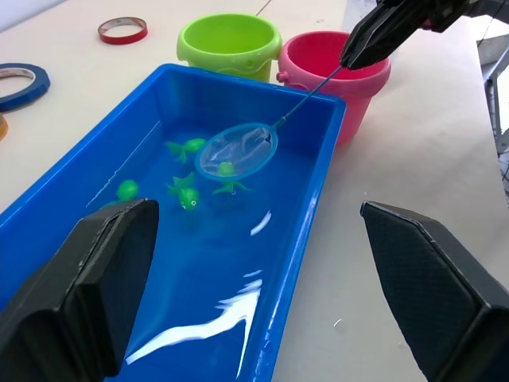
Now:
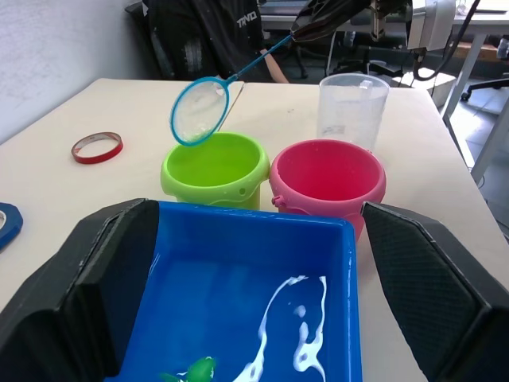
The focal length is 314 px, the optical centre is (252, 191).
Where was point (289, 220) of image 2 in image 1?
[288, 93]
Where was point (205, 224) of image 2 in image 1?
[212, 90]
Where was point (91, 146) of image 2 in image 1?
[117, 30]
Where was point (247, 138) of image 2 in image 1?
[264, 21]
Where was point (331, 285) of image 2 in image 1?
[316, 160]
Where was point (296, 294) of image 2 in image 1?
[284, 166]
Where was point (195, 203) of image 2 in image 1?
[205, 69]
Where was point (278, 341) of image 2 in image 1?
[260, 196]
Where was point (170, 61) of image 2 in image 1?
out of view
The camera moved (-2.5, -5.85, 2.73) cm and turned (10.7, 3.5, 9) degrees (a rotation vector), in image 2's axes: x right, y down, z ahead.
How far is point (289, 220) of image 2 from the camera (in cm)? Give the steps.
In image 1: (288, 93)
Lens distortion: small
Corrected for the turn = (288, 93) rotated by (-10.7, -3.5, -9) degrees = (257, 152)
Disparity in y = 152 - 220 = -68 px
Pixels from centre = 152 - 191 = -39 px
Depth = (focal length × move down - pixels from centre × move ahead) / disparity = (314 × (-5.85) - (-39) × 2.73) / (-68) = (-1836.9 - (-106.47)) / (-68) = -1730.43 / (-68) = 25.4 cm
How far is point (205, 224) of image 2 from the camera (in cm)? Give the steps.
In image 1: (212, 90)
Lens distortion: small
Corrected for the turn = (212, 90) rotated by (-10.7, -3.5, -9) degrees = (184, 159)
Disparity in y = 159 - 224 = -65 px
Pixels from centre = 159 - 191 = -32 px
Depth = (focal length × move down - pixels from centre × move ahead) / disparity = (314 × (-5.85) - (-32) × 2.73) / (-65) = (-1836.9 - (-87.36)) / (-65) = -1749.54 / (-65) = 26.9 cm
